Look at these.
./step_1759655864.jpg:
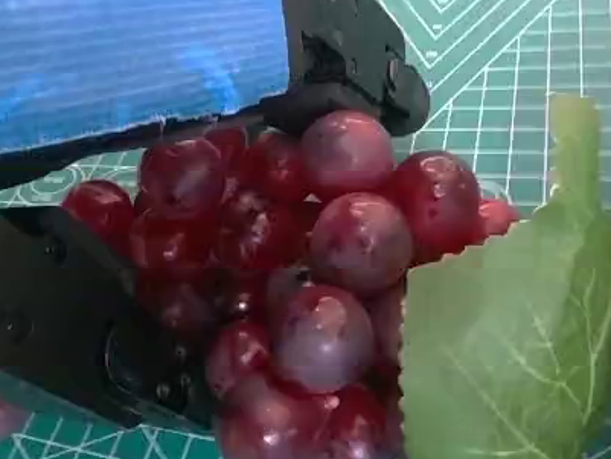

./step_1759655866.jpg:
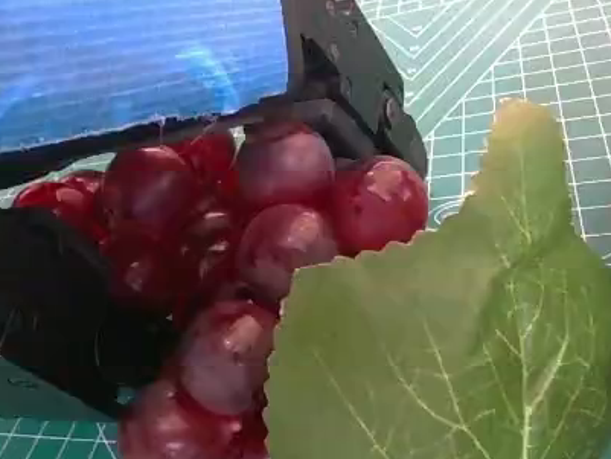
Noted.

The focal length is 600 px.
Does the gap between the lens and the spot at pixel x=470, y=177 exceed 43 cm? No.
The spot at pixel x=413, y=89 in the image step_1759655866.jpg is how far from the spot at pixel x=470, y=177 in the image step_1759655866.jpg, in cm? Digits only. 5.9
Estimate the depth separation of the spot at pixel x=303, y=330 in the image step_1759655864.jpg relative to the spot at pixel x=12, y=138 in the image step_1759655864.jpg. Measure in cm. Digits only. 4.7
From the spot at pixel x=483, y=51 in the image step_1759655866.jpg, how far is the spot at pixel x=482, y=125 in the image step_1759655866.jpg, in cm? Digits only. 4.8
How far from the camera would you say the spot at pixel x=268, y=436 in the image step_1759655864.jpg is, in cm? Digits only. 10.3
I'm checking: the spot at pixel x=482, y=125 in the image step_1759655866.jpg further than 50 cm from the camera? No.
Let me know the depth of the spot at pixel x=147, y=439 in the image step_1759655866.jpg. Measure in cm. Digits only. 9.8
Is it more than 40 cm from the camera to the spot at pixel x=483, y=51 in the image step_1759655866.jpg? No.
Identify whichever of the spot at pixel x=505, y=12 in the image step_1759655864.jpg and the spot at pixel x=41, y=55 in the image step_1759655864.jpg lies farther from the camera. spot at pixel x=505, y=12 in the image step_1759655864.jpg
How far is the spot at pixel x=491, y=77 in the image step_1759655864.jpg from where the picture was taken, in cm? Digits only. 20.3
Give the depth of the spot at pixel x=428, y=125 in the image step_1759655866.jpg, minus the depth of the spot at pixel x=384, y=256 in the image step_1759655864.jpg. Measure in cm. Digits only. 9.5
